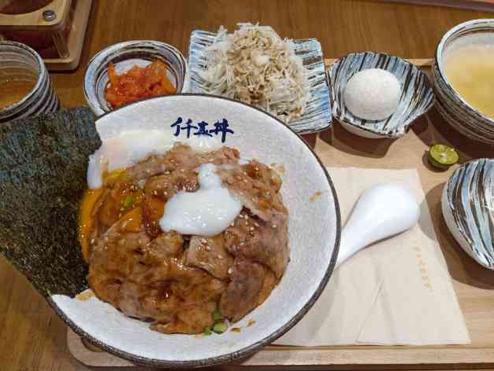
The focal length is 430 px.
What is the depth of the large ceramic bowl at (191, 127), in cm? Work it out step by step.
Edges: (52, 296), (319, 296)
Actual span parallel to the image plane ≈ 16.4 cm
Span in the image = 319 - 52 = 267 px
Distance = focal length · actual span / span in the image = 430 · 16.4 / 267 = 26.4 cm
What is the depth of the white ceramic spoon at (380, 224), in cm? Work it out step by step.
Edges: (338, 247), (419, 204)
Actual span parallel to the image plane ≈ 6.7 cm
Span in the image = √((419 - 338)² + (247 - 204)²) = 92 px
Distance = focal length · actual span / span in the image = 430 · 6.7 / 92 = 31.3 cm
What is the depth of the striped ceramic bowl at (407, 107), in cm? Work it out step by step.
Edges: (330, 95), (433, 95)
Actual span parallel to the image plane ≈ 9.6 cm
Span in the image = 433 - 330 = 103 px
Distance = focal length · actual span / span in the image = 430 · 9.6 / 103 = 40.1 cm
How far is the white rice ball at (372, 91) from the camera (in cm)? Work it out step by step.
Edges: (342, 94), (401, 94)
Actual span parallel to the image plane ≈ 5.2 cm
Span in the image = 401 - 342 = 59 px
Distance = focal length · actual span / span in the image = 430 · 5.2 / 59 = 37.9 cm
